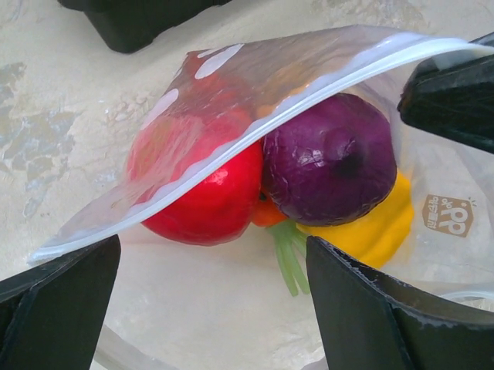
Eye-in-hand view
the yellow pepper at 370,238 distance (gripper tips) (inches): 5.1
